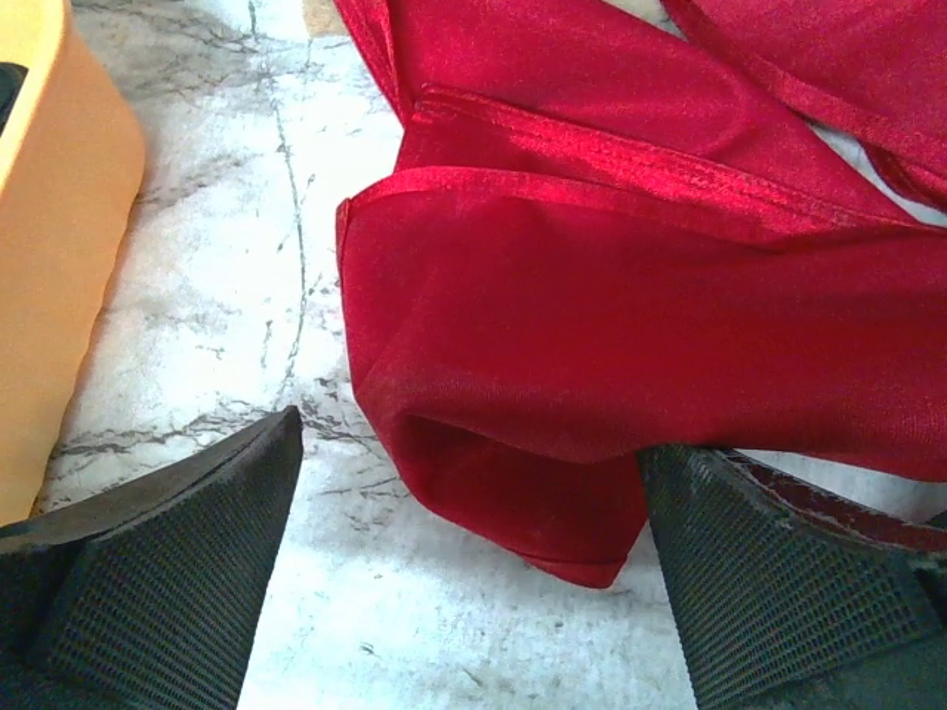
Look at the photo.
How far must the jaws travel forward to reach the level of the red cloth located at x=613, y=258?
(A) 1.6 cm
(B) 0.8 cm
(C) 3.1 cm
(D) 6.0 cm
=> D
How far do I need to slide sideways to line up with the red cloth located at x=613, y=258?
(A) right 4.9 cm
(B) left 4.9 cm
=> A
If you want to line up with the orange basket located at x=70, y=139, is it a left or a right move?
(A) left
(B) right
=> A
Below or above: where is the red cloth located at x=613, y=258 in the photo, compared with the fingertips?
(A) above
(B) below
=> A
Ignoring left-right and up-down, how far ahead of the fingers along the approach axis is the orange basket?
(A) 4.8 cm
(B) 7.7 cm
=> B
